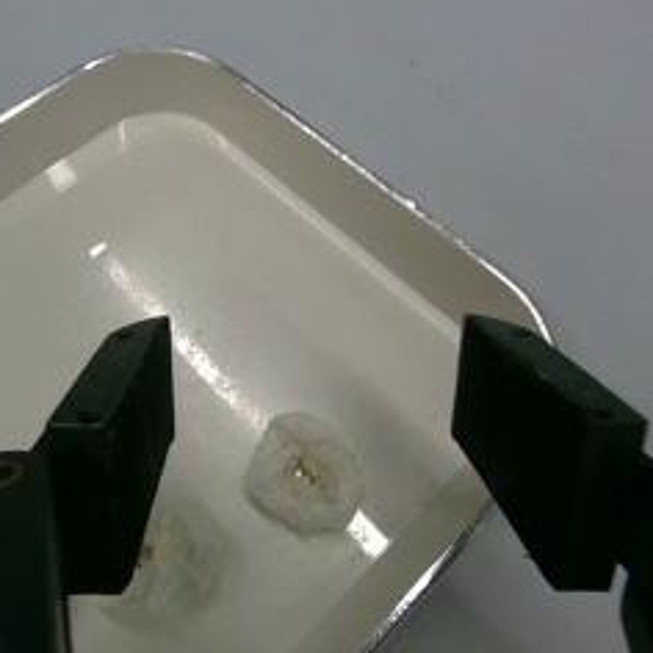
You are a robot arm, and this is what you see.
(1) In normalised coordinates running from -1 at the left edge to +1 at the right edge, is the tray seen at (x=145, y=197)'s horizontal coordinate positive or negative?
Solution: Negative.
(2) Turn this picture through a full turn: is the tray seen at (x=145, y=197) then on the left or right of it?
Solution: Left.
